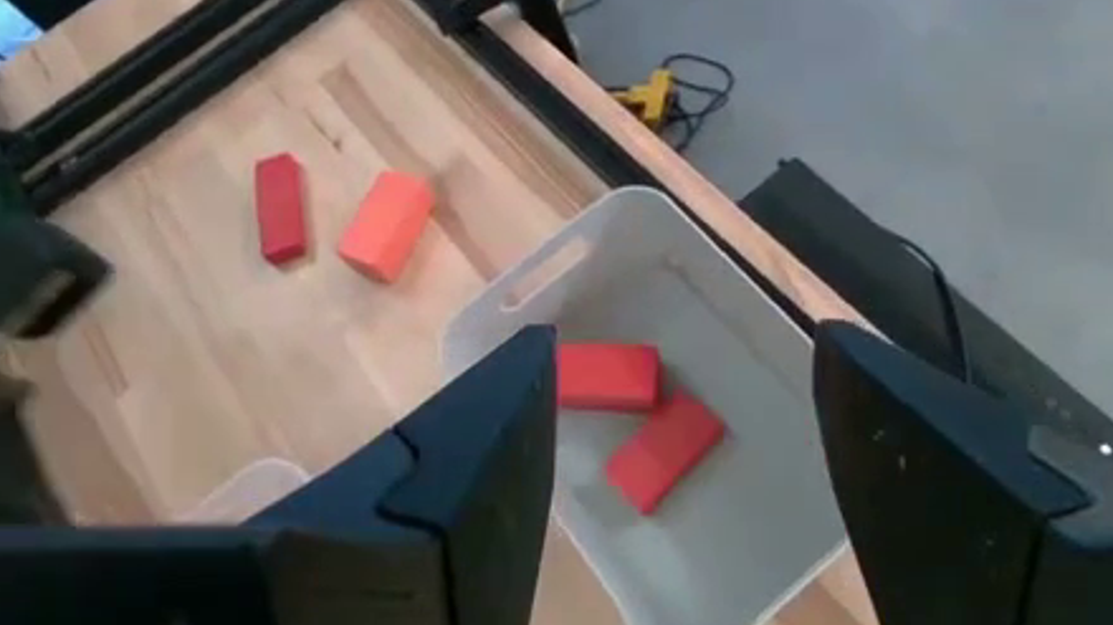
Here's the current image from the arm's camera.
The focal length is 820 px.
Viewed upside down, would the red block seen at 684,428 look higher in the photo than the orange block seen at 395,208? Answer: Yes
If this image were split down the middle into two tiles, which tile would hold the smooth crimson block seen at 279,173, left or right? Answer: Left
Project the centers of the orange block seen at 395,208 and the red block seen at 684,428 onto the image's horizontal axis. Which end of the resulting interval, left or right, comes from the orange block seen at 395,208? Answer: Left
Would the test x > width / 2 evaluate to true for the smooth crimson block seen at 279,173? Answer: No
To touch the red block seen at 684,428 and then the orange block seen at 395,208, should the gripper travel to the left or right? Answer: Left
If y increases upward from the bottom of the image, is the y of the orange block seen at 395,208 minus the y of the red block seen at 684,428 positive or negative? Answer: Positive
